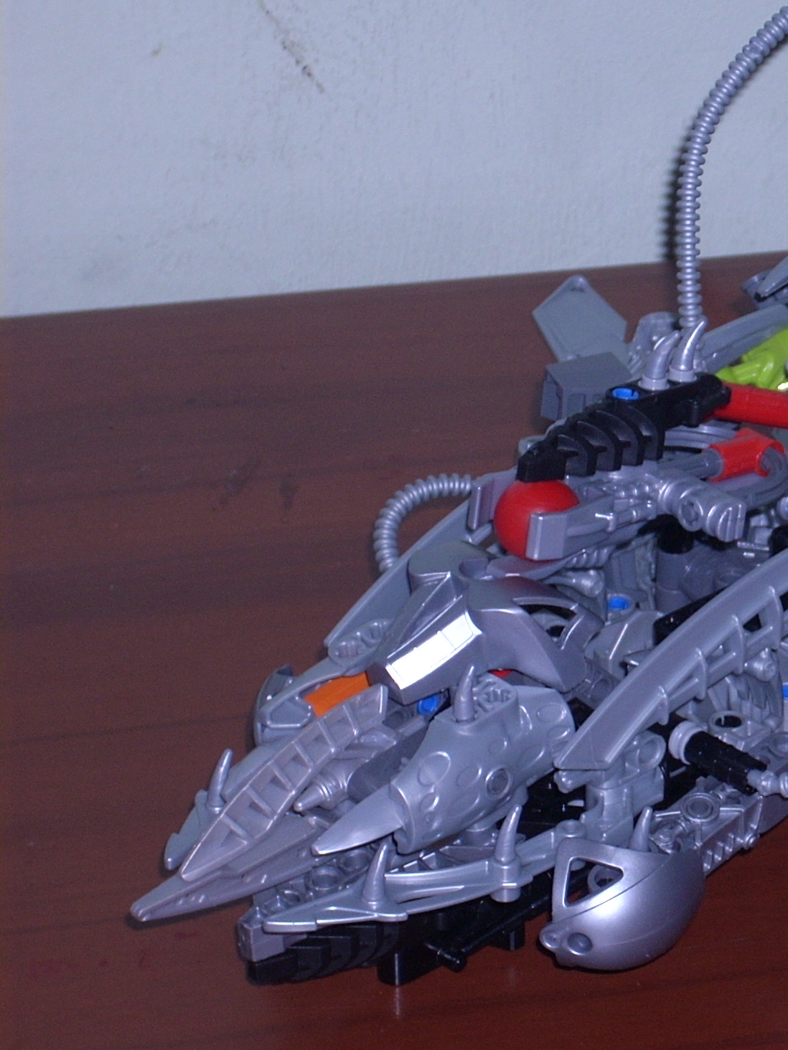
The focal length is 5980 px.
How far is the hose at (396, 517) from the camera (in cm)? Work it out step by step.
Opposite edges: (376, 566), (472, 477)
Physical span: about 2.7 cm
Span in the image = sqrt((472 - 376)^2 + (566 - 477)^2) = 131 px
Distance = focal length * physical span / span in the image = 5980 * 2.7 / 131 = 123.3 cm
